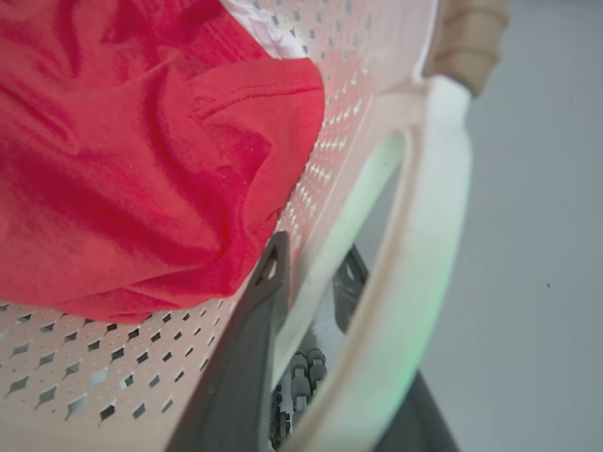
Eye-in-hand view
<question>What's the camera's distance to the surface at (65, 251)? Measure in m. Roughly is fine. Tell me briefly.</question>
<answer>The range from the camera to the surface at (65, 251) is 0.16m.</answer>
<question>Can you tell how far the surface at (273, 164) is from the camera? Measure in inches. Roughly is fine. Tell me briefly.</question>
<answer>Relative to the camera, the surface at (273, 164) sits at a depth of 7in.</answer>
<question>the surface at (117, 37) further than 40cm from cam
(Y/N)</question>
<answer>N</answer>
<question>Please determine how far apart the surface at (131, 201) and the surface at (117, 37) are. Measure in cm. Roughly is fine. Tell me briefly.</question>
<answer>The 3D distance between the surface at (131, 201) and the surface at (117, 37) comes to 8cm.</answer>
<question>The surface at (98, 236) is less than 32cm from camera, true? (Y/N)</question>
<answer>Y</answer>
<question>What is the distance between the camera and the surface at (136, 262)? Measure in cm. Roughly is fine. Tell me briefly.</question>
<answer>The surface at (136, 262) is at a depth of 17cm.</answer>
